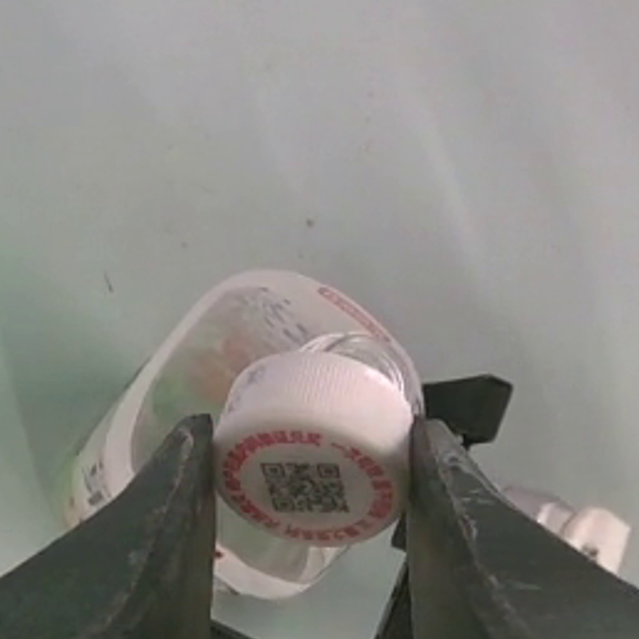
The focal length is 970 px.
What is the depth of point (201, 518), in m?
0.126
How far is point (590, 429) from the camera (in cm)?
50.8
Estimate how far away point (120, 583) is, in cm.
8.8
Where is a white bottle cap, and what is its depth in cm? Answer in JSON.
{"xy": [315, 424], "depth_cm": 13.3}
